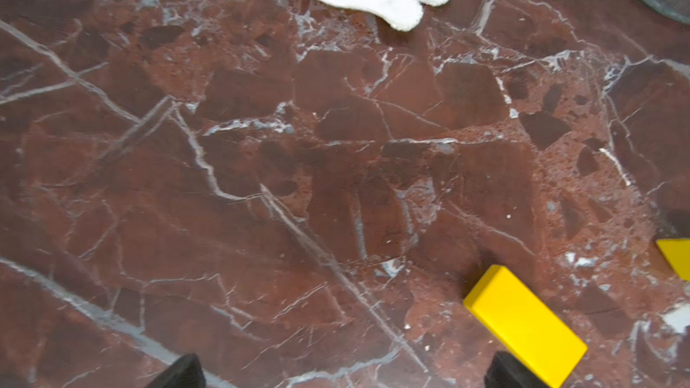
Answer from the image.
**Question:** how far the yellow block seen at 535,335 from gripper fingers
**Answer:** 12.0 centimeters

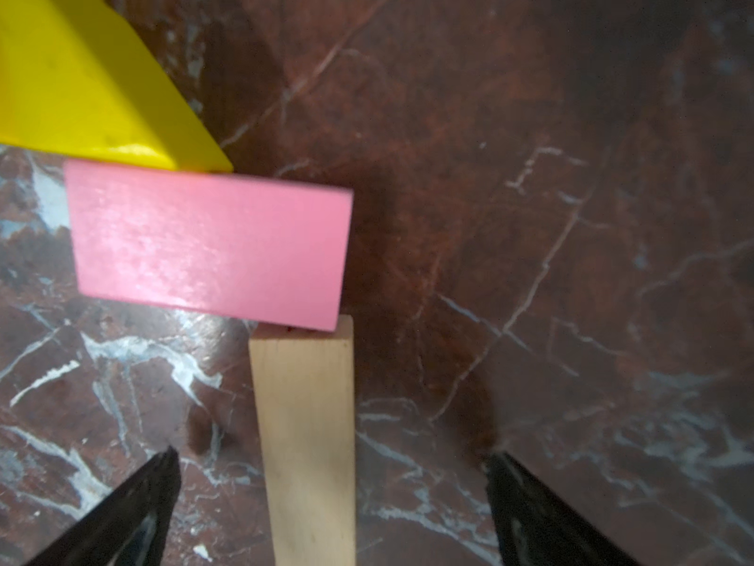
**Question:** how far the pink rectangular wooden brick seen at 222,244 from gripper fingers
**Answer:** 6.9 centimeters

